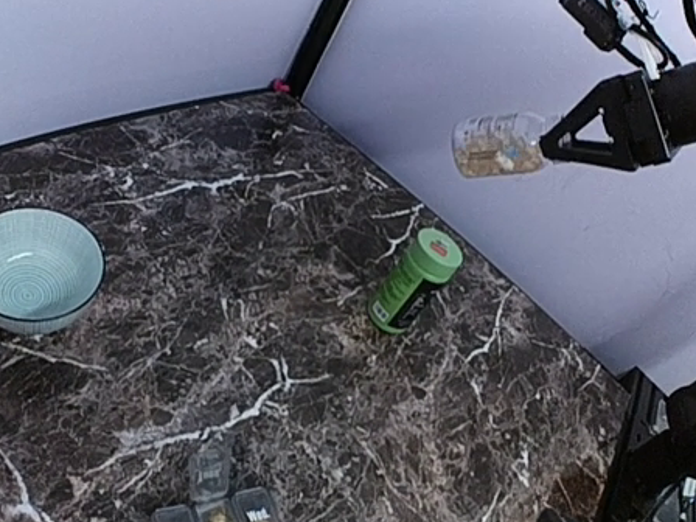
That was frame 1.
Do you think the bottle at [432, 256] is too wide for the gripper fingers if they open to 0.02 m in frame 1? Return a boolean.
true
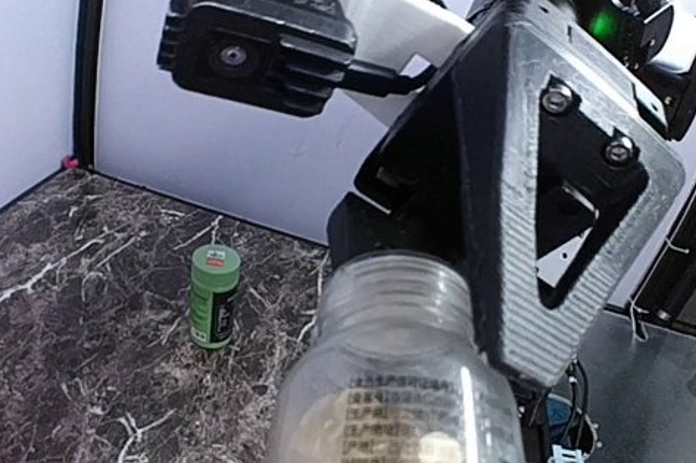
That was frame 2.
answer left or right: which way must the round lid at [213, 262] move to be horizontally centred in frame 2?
right
